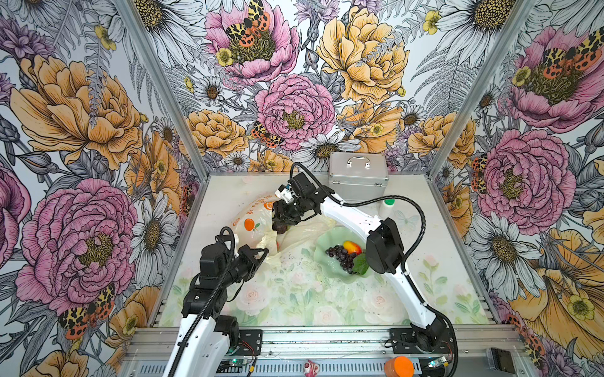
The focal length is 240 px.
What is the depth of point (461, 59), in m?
0.875
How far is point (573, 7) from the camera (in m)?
0.613
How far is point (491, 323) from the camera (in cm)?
81.2
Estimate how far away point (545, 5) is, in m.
0.691
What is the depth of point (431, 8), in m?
0.766
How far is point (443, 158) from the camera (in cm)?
118.6
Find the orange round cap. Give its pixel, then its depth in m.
(395, 366), 0.627 m
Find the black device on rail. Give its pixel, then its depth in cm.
(498, 359), 70.5 cm
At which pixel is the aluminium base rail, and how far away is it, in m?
(285, 351), 0.742 m
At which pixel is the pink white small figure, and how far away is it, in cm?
(311, 369), 66.7 cm
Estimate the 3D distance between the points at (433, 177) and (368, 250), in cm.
87.8
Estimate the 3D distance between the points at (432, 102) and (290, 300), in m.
0.969
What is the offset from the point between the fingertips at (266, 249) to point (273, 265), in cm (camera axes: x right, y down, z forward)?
2.4, 4.5, -2.0
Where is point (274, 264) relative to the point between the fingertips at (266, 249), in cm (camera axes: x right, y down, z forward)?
2.9, 3.8, -2.9
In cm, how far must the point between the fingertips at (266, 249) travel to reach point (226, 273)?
16.5
